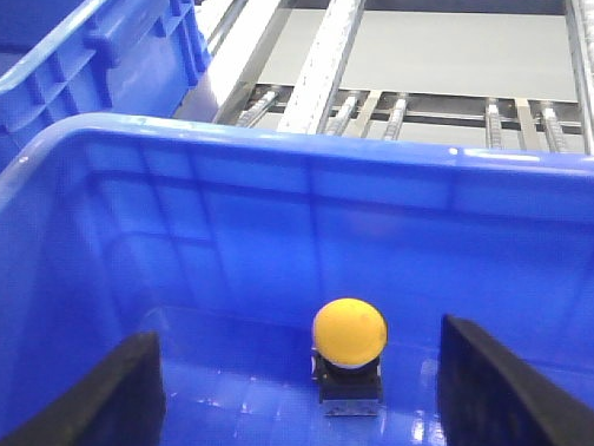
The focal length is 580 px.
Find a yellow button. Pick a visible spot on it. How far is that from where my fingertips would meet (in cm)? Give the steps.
Where the fingertips would meet: pixel (298, 368), depth ≈ 11.7 cm
Yellow button: pixel (350, 329), depth ≈ 29.2 cm
Forward = object depth − fingertip depth = 29.2 − 11.7 = 17.5 cm
Right of the fingertips ≈ 2.7 cm
Down from the fingertips ≈ 2.8 cm
Distance = √(forward² + right² + down²) = √(17.5² + 2.7² + 2.8²) = 17.9 cm
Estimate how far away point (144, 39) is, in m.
0.483
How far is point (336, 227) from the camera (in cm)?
30.1
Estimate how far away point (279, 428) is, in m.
0.338
